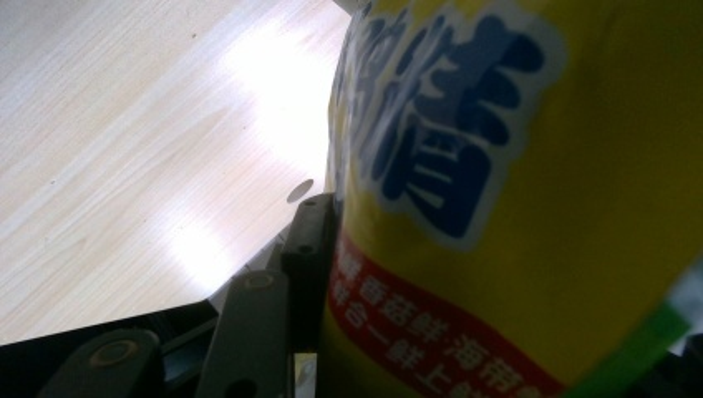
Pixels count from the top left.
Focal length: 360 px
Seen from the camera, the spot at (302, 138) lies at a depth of 39.2 cm.
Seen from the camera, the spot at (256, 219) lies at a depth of 43.4 cm.
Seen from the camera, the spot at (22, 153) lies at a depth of 19.0 cm.
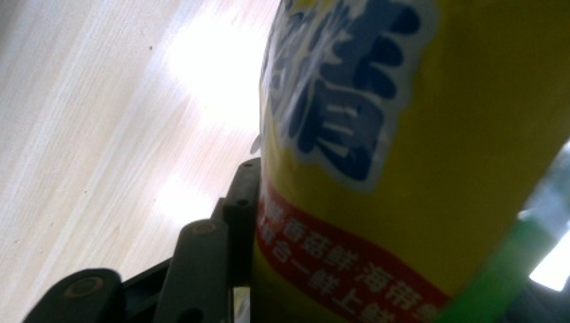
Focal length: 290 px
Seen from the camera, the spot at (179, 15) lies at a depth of 21.7 cm.
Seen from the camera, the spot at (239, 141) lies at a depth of 43.0 cm.
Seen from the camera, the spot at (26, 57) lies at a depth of 14.4 cm.
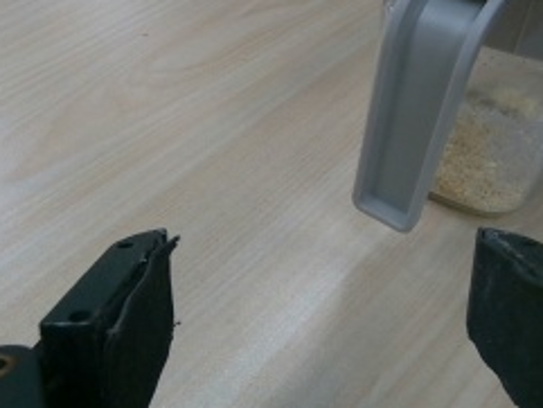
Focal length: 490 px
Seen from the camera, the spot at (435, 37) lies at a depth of 11.8 cm.
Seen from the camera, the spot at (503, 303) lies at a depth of 8.6 cm.
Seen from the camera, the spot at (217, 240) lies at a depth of 18.2 cm.
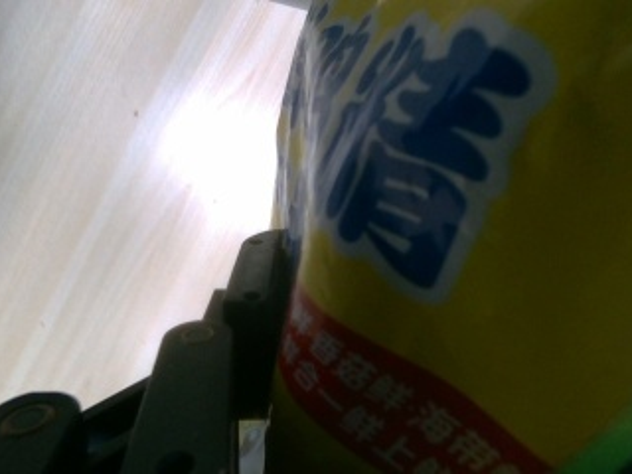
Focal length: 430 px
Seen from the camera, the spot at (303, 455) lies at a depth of 6.7 cm.
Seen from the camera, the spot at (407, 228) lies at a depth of 5.5 cm.
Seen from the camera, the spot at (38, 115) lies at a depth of 17.2 cm.
